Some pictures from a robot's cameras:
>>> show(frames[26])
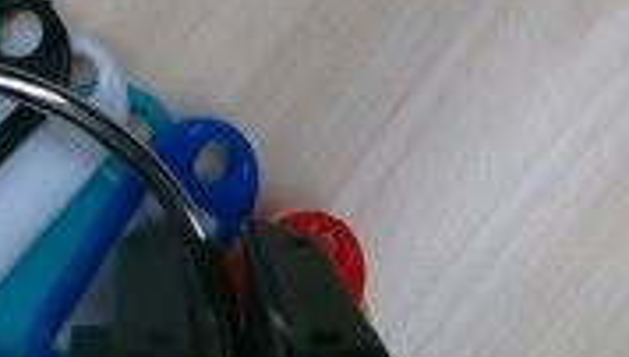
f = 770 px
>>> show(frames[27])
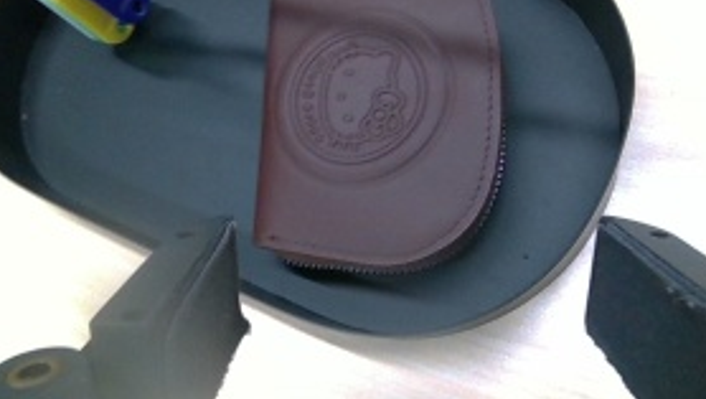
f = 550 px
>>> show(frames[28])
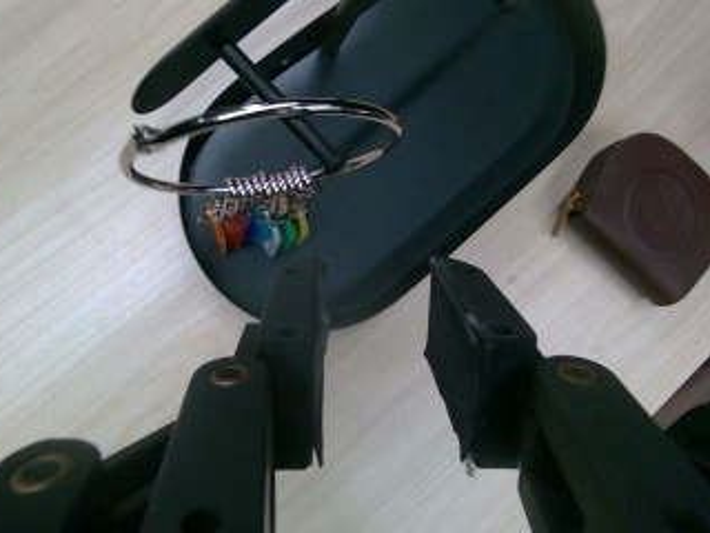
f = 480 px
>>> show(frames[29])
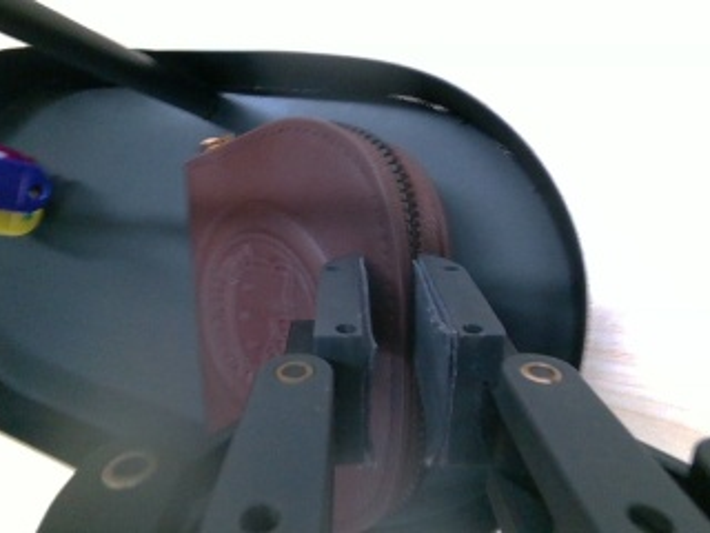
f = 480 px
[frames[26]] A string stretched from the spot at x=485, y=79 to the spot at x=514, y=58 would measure 0.006 meters.
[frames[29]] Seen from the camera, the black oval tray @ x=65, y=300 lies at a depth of 0.214 meters.
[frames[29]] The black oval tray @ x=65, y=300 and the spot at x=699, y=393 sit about 0.241 meters from each other.
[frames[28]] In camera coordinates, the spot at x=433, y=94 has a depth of 0.313 meters.
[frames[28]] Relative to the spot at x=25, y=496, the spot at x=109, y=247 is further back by 0.220 meters.
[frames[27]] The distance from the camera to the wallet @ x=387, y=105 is 0.186 meters.
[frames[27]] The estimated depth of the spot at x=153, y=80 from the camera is 0.263 meters.
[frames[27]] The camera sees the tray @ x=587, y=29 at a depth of 0.194 meters.
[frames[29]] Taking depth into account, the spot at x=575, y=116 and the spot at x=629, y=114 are 0.014 meters apart.
